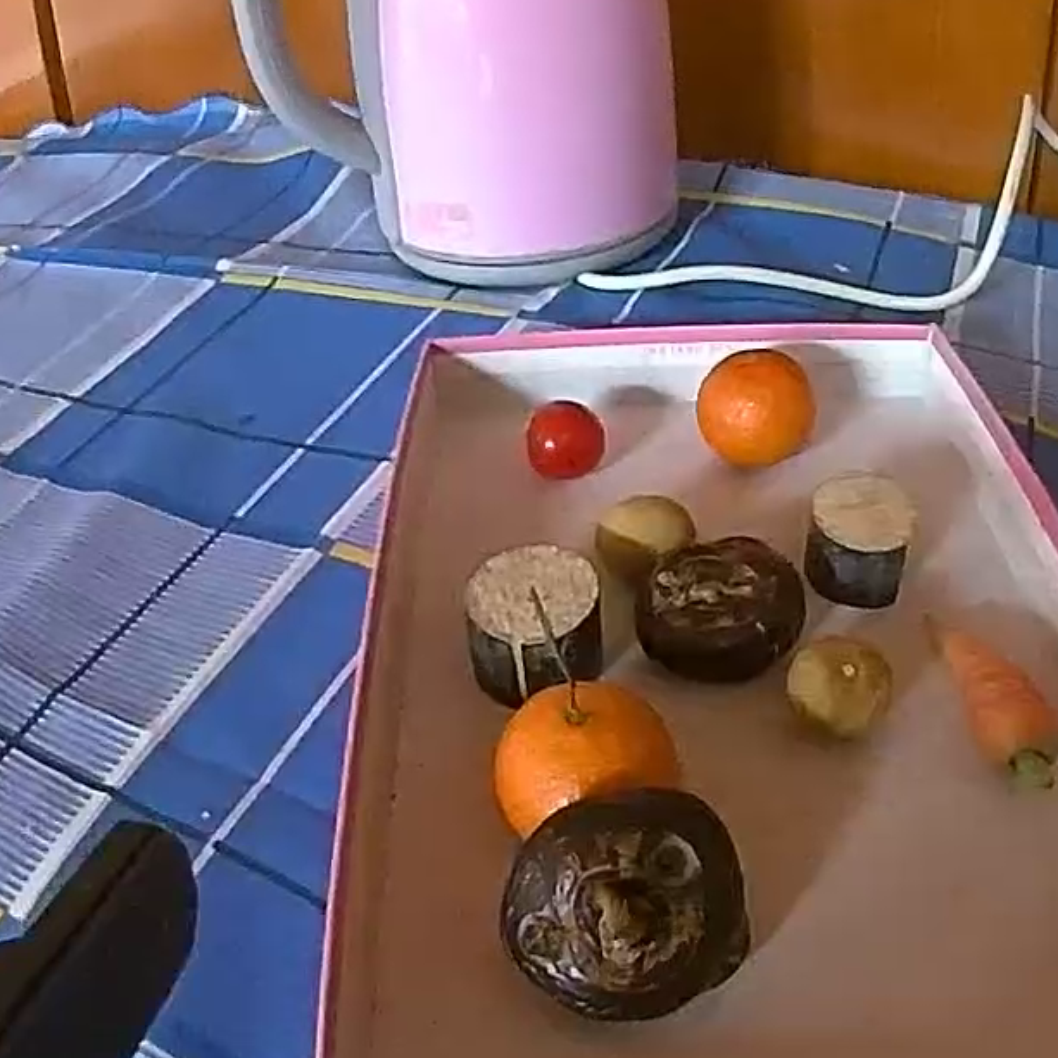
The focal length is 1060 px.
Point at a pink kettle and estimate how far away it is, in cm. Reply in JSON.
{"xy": [515, 6], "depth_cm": 39.7}
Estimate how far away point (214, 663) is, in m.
0.286
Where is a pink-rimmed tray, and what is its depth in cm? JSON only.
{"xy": [368, 696], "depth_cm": 24.3}
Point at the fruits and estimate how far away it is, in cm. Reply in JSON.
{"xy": [587, 756], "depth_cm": 21.9}
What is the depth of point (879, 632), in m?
0.292
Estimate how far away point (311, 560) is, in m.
0.322
